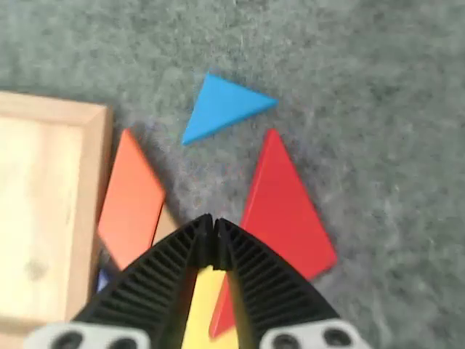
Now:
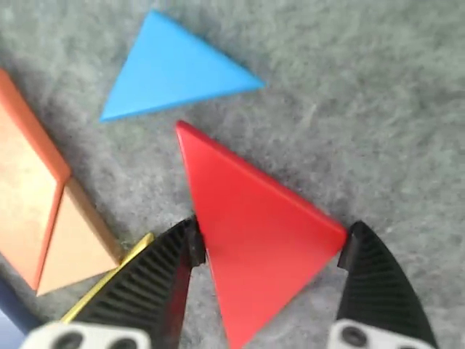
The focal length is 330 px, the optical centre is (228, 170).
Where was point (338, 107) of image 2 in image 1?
[327, 111]
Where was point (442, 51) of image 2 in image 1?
[378, 66]
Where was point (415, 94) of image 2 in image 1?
[371, 92]
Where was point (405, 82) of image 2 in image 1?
[363, 87]
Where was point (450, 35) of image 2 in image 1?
[379, 56]
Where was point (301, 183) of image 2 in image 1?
[317, 168]
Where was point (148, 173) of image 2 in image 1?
[211, 181]
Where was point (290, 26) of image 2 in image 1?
[285, 70]
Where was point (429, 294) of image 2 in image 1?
[444, 241]
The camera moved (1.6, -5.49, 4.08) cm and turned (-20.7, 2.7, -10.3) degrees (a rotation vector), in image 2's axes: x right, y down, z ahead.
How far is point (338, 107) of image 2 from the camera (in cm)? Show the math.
In image 1: (327, 111)
Lens distortion: small
Without the rotation = (327, 111) rotated by (20.7, -2.7, 10.3) degrees = (344, -3)
Shift in y = -3 - 107 = -110 px
Pixels from centre = -3 - 170 = -173 px
Depth = (focal length * move down - pixels from centre * move ahead) / shift = (330 * (-5.49) - (-173) * 4.08) / (-110) = (-1811.7 - (-705.84)) / (-110) = -1105.86 / (-110) = 10.1 cm
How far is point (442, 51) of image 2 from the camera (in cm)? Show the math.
In image 1: (378, 66)
Lens distortion: small
Without the rotation = (378, 66) rotated by (20.7, -2.7, 10.3) degrees = (416, -49)
Shift in y = -49 - 51 = -100 px
Pixels from centre = -49 - 170 = -219 px
Depth = (focal length * move down - pixels from centre * move ahead) / shift = (330 * (-5.49) - (-219) * 4.08) / (-100) = (-1811.7 - (-893.52)) / (-100) = -918.18 / (-100) = 9.2 cm
